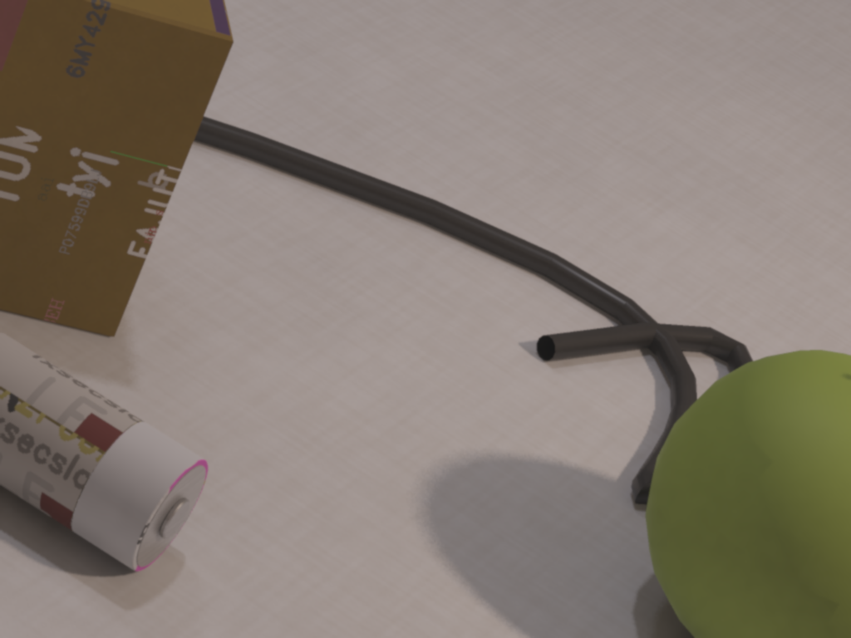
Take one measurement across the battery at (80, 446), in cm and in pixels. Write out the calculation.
Physical size ≈ 2.6 cm
Opposite edges: (40, 510), (110, 400)
Size in pixels = √((110 - 40)² + (510 - 400)²) = 130 px
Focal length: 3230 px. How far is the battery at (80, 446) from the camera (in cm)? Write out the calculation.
Depth = focal length × physical size / size in pixels = 3230 × 2.6 / 130 = 64.6 cm
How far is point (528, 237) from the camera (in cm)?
83.2
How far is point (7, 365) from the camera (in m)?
0.639
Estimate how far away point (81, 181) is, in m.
0.689
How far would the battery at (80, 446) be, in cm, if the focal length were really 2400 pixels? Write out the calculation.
Depth = focal length × physical size / size in pixels = 2400 × 2.6 / 130 = 48.0 cm
